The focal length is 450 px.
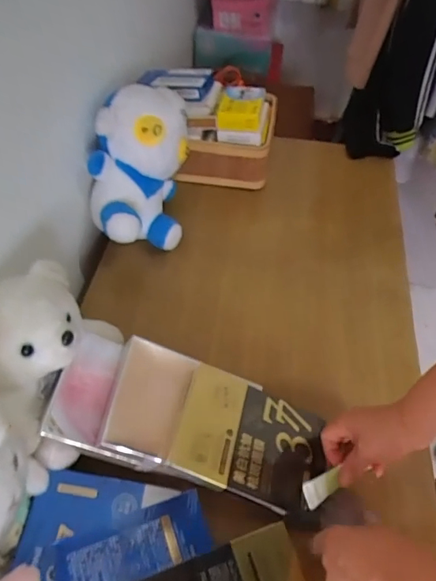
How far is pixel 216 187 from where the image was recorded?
0.877m

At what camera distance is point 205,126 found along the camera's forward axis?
0.835 m

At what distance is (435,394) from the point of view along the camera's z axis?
16.94 inches

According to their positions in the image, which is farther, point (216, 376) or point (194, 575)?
point (216, 376)

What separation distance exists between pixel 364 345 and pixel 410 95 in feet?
2.417

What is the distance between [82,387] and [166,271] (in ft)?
0.958

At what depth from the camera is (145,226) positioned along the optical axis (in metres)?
0.742

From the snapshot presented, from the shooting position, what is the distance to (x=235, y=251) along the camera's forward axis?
2.614ft

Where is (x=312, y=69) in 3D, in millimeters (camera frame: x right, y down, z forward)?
(285, -669, 1370)

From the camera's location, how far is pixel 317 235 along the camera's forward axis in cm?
82.1

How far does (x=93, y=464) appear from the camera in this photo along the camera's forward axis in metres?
0.503

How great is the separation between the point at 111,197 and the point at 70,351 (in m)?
0.314

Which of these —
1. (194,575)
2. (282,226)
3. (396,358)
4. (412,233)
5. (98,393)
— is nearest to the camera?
(194,575)

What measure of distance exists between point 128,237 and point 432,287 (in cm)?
117.5

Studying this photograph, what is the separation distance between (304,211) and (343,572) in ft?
1.978

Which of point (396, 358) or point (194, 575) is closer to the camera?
point (194, 575)

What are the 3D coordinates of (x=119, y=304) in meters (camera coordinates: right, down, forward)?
(-0.149, 0.021, 0.685)

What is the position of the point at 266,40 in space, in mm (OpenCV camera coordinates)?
(163, -836, 1512)

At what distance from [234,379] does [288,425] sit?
85 mm

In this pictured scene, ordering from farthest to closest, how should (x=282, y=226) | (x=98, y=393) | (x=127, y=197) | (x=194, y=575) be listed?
1. (x=282, y=226)
2. (x=127, y=197)
3. (x=98, y=393)
4. (x=194, y=575)

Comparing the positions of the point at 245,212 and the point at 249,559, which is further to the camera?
the point at 245,212

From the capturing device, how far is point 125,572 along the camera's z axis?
44.0 cm

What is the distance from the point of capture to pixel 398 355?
649mm
